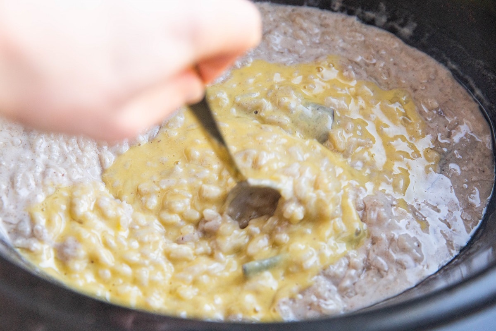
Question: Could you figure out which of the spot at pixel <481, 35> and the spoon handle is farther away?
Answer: spot at pixel <481, 35>

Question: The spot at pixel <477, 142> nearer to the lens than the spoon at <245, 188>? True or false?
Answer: False

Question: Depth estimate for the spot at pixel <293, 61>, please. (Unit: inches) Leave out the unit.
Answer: 25.3

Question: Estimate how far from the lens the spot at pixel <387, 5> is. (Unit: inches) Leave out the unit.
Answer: 26.4

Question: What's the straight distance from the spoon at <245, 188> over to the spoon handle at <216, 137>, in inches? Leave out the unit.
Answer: 2.6

